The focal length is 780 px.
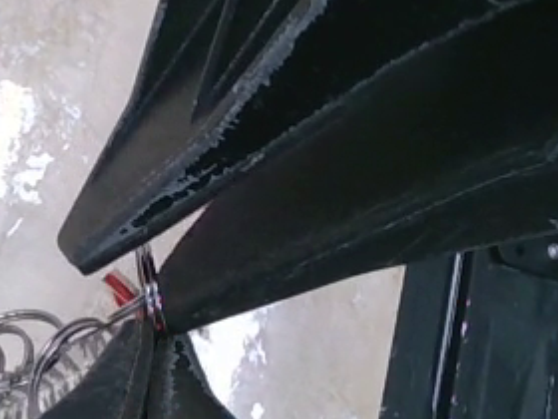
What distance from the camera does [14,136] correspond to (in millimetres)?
419

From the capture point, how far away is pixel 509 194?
107 millimetres

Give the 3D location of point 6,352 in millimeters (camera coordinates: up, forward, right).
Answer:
(-74, 391, -141)

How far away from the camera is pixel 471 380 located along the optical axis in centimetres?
47.4

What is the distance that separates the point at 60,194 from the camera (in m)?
0.42

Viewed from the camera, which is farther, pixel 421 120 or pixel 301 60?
pixel 421 120

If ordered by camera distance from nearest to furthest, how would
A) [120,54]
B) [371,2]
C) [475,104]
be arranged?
[371,2] → [475,104] → [120,54]

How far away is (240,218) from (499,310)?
38.6 centimetres

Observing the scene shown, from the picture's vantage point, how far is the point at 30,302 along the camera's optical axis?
40.1cm

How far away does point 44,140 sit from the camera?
16.67 inches

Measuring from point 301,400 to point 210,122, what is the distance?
35.7 cm

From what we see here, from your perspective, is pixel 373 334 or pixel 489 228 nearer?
pixel 489 228

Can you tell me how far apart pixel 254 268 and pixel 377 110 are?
0.03 m

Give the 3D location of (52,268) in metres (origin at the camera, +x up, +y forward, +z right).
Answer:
(-0.032, 0.409, -0.122)

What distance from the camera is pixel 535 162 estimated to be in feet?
0.34

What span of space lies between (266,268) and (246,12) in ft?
0.13

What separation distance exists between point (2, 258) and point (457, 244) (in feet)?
1.09

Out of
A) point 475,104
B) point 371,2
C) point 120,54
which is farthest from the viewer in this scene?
point 120,54

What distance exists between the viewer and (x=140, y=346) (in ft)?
0.41

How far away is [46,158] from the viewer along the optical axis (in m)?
0.42

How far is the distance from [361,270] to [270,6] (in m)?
0.04

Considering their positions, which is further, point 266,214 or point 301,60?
point 266,214

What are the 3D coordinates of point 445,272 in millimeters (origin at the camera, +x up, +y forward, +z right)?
(-39, 491, 101)
